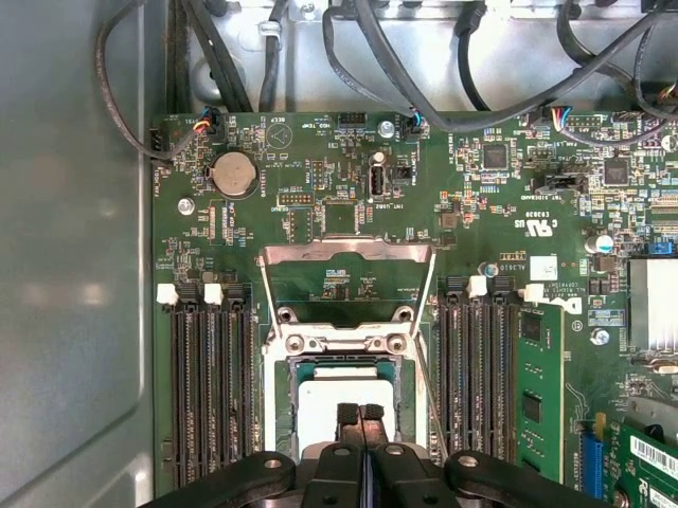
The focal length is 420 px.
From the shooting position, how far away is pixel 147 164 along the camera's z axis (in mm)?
195

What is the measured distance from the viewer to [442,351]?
0.20 m

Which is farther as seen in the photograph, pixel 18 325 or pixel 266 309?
pixel 266 309

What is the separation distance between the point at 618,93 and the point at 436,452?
199 millimetres

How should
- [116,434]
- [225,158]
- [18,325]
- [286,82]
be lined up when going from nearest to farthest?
[18,325] < [116,434] < [225,158] < [286,82]

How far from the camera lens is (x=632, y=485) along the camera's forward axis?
16.8 cm

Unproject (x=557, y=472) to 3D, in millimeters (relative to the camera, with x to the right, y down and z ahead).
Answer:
(88, 85, 164)

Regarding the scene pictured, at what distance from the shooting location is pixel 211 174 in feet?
0.62

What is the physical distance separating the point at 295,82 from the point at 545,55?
0.422ft

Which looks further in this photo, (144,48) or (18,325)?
(144,48)

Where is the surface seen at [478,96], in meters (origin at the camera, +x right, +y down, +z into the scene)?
(0.068, -0.077, 0.200)

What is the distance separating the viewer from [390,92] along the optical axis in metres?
0.21

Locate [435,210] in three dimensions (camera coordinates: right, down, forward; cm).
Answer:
(4.7, -2.3, 19.8)

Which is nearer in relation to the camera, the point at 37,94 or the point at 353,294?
the point at 37,94

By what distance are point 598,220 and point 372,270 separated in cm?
11.0

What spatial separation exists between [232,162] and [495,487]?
160 millimetres

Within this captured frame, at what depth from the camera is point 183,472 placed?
194 millimetres

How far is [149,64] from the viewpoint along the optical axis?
0.20m

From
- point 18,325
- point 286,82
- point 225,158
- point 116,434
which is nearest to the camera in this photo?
point 18,325

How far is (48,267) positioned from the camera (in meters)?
0.13

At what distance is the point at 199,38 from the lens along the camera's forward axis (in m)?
0.21

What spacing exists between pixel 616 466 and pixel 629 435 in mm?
18

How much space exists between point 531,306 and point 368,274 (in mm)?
72
